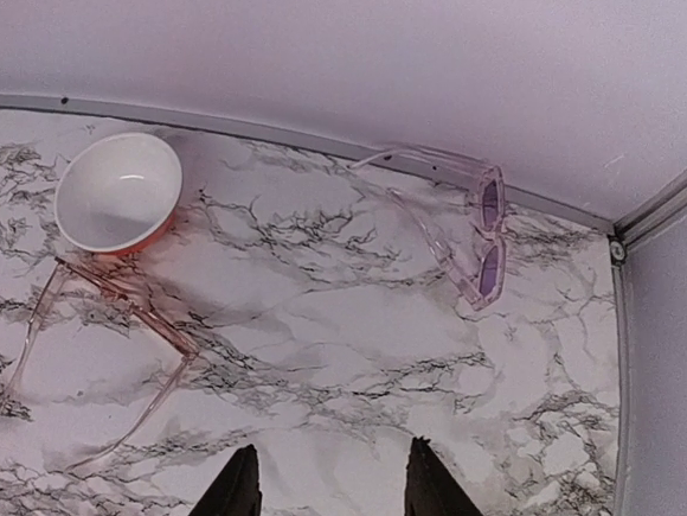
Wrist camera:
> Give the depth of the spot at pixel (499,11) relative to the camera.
26.5 cm
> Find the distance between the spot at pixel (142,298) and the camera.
32.0 cm
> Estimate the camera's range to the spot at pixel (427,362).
33.9 cm
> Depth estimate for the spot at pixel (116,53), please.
34.9 cm
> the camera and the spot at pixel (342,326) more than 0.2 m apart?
yep
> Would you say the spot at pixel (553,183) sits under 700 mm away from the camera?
yep
